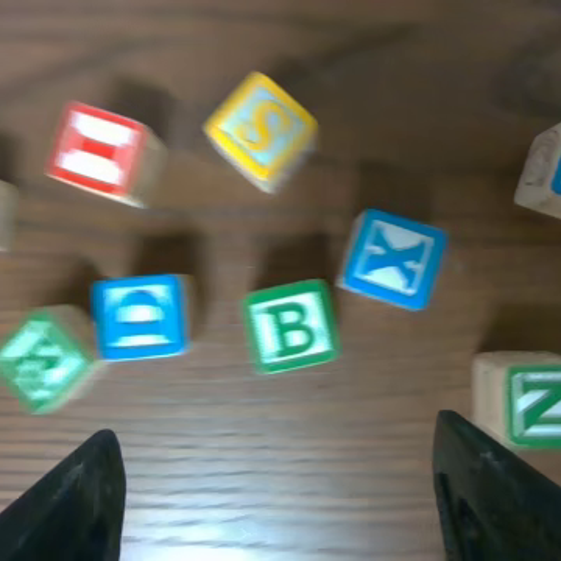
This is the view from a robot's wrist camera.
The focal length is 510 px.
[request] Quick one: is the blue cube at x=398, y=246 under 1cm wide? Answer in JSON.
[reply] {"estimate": false}
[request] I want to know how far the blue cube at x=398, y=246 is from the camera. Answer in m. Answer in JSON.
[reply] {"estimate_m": 0.181}
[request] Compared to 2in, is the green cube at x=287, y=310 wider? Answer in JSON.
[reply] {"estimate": false}
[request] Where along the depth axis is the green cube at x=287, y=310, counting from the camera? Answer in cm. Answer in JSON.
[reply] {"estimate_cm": 18.4}
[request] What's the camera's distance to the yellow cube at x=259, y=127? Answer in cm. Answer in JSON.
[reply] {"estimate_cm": 18.4}
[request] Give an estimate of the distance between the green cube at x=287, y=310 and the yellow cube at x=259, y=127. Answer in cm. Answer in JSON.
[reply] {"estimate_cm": 6.7}
